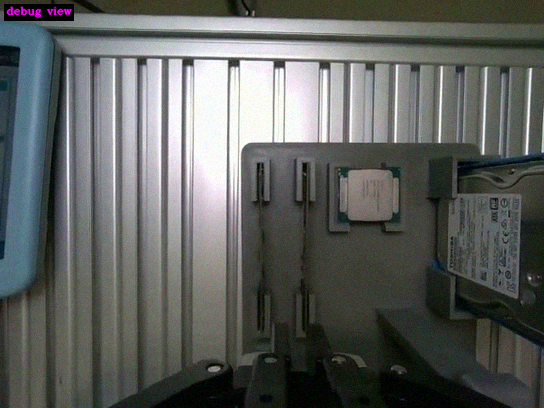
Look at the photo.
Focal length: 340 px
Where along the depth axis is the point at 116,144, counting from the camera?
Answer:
About 29.1 cm.
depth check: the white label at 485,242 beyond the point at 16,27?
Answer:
No.
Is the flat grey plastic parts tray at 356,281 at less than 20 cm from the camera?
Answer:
No.
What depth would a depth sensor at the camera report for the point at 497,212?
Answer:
About 21.0 cm.
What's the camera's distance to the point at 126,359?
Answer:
About 29.5 cm.
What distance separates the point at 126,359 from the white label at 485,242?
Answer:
About 30.4 cm.
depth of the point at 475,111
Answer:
About 29.6 cm.
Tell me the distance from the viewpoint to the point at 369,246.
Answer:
About 29.0 cm.
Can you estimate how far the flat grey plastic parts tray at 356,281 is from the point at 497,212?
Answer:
About 12.3 cm.
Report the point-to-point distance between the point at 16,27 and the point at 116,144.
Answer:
About 10.8 cm.
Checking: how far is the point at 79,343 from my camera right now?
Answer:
About 29.4 cm.
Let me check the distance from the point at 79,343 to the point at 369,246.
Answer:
About 27.0 cm.
